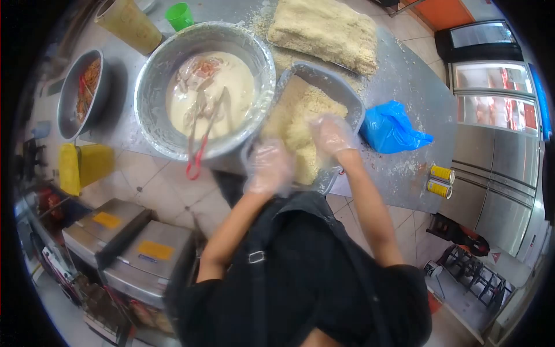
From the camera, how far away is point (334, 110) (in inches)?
20.23

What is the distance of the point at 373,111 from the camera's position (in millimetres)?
531

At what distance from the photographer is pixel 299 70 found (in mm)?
413

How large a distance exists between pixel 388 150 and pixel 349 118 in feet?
0.60

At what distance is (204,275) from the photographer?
28.4cm

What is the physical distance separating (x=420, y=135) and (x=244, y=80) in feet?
2.00

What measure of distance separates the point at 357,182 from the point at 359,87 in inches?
16.25

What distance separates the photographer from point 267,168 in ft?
1.21

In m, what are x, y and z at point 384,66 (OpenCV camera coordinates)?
(0.409, -0.478, 0.546)

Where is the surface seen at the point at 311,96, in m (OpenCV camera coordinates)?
(0.076, -0.262, 0.510)

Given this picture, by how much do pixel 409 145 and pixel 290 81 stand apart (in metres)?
0.42

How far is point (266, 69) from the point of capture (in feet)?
1.25

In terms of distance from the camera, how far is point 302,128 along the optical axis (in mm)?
462

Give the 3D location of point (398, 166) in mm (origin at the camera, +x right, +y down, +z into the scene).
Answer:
(484, -60, 658)

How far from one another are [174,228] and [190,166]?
1.16 meters

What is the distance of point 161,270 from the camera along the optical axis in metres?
0.75

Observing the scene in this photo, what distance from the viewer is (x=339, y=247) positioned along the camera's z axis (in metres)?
0.27

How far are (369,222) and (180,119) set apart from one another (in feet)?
1.93
